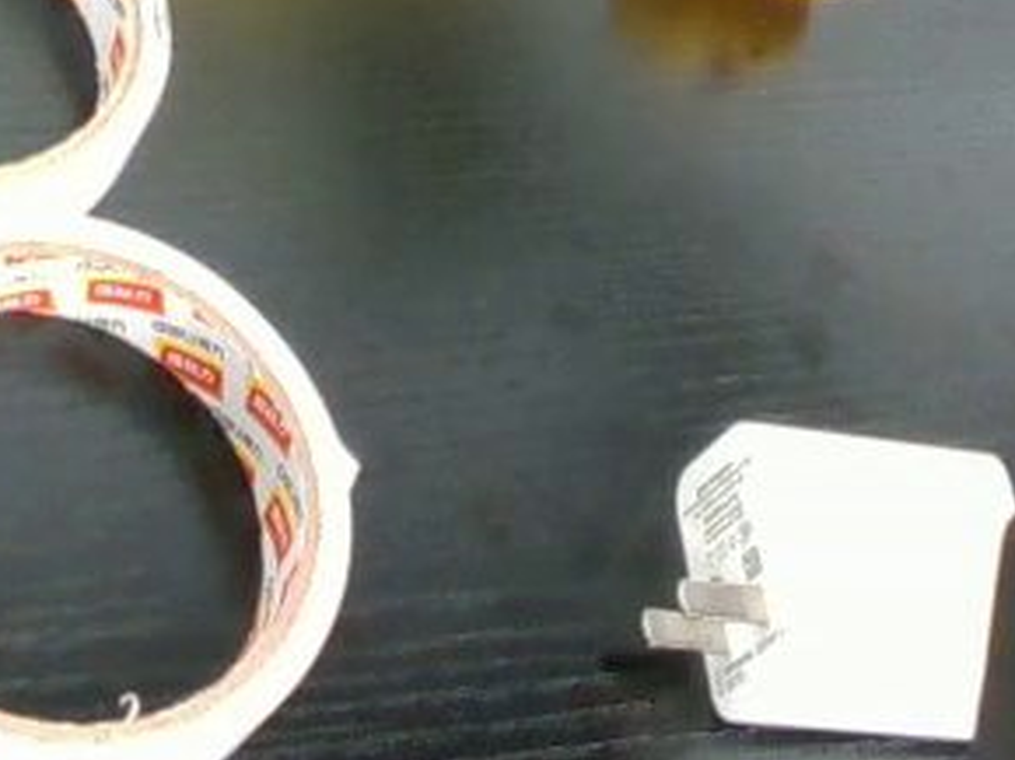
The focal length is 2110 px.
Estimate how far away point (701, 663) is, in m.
0.380
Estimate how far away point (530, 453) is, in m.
0.394
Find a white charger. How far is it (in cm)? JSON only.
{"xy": [845, 579], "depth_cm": 36.1}
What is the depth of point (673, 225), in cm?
44.3
